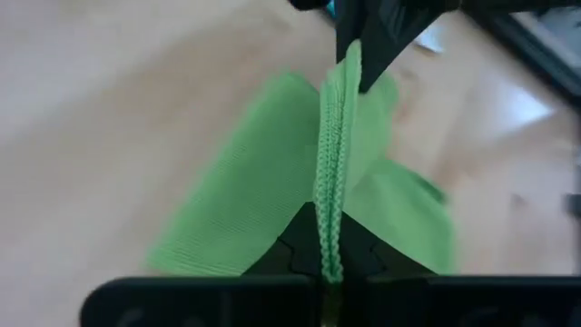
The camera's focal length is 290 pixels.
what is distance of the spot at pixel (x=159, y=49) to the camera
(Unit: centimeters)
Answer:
Roughly 21.2 cm.
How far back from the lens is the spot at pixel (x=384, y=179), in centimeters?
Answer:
Roughly 24.0 cm.
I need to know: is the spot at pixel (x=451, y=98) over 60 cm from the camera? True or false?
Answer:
False.
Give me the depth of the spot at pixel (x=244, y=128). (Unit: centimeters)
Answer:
Roughly 20.8 cm.
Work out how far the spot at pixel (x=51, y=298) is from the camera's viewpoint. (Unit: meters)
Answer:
Roughly 0.136 m.
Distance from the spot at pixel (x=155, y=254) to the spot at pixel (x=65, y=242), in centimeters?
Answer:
Roughly 4.3 cm.
